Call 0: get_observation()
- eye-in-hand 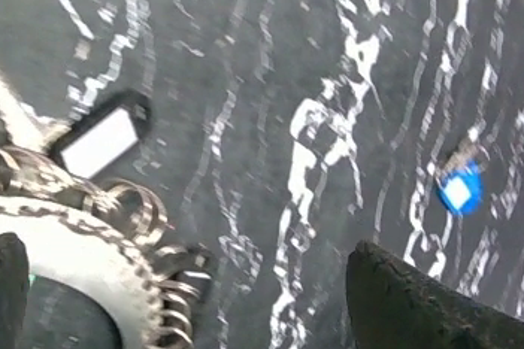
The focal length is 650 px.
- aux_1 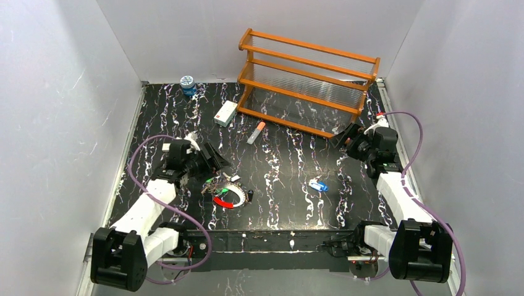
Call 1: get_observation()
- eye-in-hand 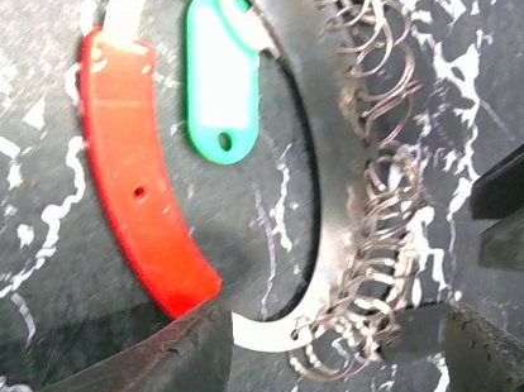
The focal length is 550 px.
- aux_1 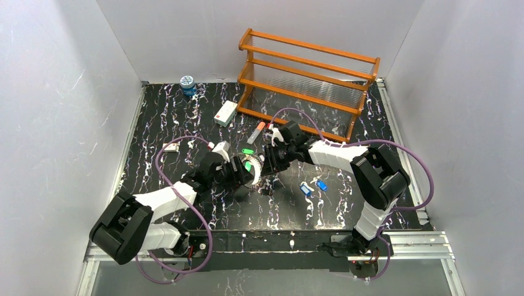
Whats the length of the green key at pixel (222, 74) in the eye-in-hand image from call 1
4.3 cm.

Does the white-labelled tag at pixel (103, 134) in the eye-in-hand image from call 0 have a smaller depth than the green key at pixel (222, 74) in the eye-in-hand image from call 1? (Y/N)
N.

